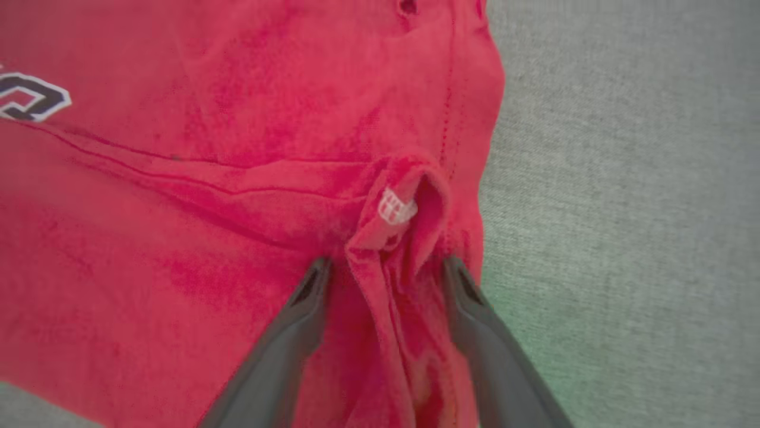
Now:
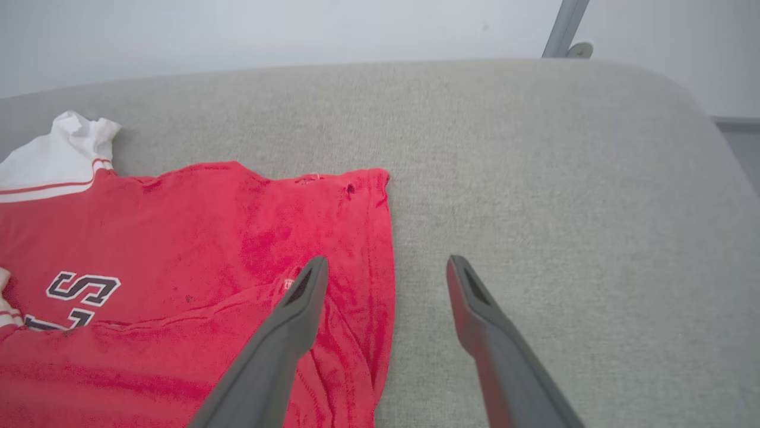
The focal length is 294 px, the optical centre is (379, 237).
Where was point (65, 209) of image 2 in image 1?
out of view
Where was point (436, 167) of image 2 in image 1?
[585, 167]
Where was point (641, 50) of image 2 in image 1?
out of view
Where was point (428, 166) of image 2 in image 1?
[569, 163]
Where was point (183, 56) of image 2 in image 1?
out of view
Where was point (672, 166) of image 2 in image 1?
out of view
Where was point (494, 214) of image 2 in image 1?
[683, 305]
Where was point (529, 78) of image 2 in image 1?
out of view
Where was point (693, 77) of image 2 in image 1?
out of view
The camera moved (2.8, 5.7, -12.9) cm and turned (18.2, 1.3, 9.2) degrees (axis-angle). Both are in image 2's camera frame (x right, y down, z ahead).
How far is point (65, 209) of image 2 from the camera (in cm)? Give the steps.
Same point in image 1: out of view, so can't triangulate
Estimated depth ≈ 26.3 cm
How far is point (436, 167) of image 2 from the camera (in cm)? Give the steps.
Same point in image 1: (585, 167)
Lens distortion: small
Corrected for the turn = (585, 167) rotated by (-18.2, -1.3, -9.2) degrees = (562, 232)
Parallax in x = 562 - 436 = 126 px
Pixels from centre = 562 - 379 = 183 px
Depth = (focal length * move right - pixels from centre * move ahead) / parallax = (294 * 2.8 - 183 * (-12.9)) / 126 = (823.2 - (-2360.7)) / 126 = 3183.9 / 126 = 25.3 cm
